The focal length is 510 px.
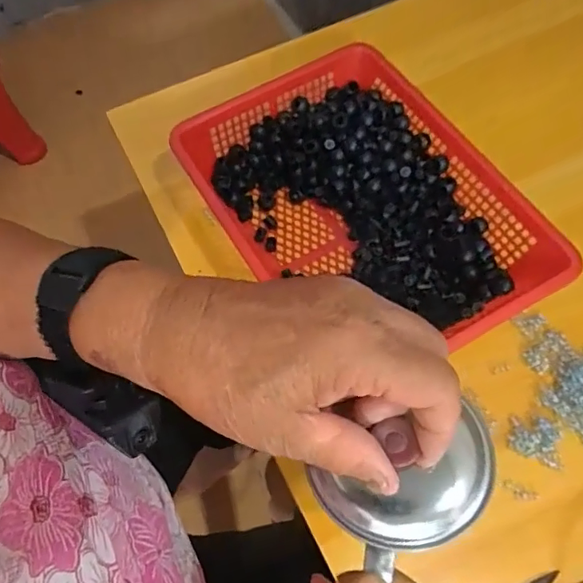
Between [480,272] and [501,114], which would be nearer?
[480,272]

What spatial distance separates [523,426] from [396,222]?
0.668 feet

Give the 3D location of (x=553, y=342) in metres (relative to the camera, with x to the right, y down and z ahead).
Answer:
(0.222, 0.045, 0.469)

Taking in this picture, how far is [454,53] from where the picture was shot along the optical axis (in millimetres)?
607

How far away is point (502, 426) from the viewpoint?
1.439ft

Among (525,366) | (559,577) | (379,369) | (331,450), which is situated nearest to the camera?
(379,369)

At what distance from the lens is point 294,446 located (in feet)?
0.685

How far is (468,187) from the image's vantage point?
0.480m

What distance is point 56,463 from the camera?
0.252m

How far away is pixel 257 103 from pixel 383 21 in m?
0.218

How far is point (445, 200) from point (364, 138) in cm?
9.4

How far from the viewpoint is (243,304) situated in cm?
20.8

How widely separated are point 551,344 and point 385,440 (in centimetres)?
29.8

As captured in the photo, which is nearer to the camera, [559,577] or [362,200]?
[559,577]

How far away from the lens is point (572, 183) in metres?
0.561

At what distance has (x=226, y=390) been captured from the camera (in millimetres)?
194

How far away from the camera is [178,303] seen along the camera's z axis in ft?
0.692

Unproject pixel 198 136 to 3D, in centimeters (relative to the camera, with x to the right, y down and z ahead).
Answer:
(-9.0, -14.6, 48.0)

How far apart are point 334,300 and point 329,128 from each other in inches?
13.54

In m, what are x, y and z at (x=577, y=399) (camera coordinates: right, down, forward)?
(0.228, 0.089, 0.441)

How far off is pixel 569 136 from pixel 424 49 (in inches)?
7.05

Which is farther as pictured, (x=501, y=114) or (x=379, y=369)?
(x=501, y=114)

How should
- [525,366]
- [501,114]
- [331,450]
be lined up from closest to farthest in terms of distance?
[331,450]
[525,366]
[501,114]
